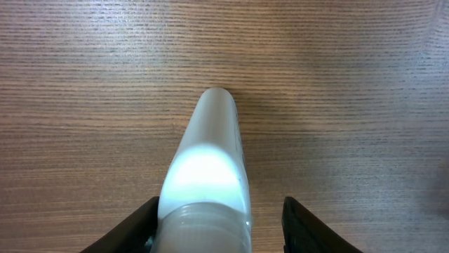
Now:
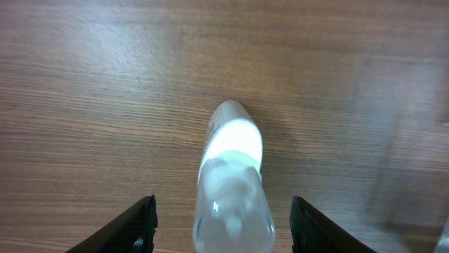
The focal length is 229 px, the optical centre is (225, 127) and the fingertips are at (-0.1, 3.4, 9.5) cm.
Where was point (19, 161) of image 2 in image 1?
out of view
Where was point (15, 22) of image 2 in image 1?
out of view
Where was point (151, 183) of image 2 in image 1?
[153, 182]
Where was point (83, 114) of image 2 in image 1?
[53, 106]
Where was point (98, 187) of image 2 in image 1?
[92, 192]
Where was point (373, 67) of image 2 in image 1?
out of view
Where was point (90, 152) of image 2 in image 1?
[73, 152]
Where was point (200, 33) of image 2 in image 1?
out of view
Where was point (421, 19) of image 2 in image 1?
out of view
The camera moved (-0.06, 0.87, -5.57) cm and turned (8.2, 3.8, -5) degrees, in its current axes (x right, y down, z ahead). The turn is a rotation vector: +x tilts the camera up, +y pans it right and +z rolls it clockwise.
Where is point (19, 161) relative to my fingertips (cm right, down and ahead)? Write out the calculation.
Same point in image 1: out of view, so can't triangulate
Depth ≈ 21.7 cm
Right of the camera ≈ -19.8 cm
Down from the camera ≈ 3.3 cm
From the fingertips = (right, down, depth) − fingertips = (-19.8, 3.3, 21.7) − (-0.1, 3.4, 9.5) = (-19.7, -0.1, 12.2) cm
If I closed now, would that point be between the fingertips? no
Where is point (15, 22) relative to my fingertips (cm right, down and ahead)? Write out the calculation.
Same point in image 1: out of view, so can't triangulate
Depth ≈ 18.8 cm
Right of the camera ≈ -17.4 cm
Down from the camera ≈ -8.7 cm
From the fingertips = (right, down, depth) − fingertips = (-17.4, -8.7, 18.8) − (-0.1, 3.4, 9.5) = (-17.3, -12.1, 9.3) cm
If I closed now, would that point be between the fingertips? no
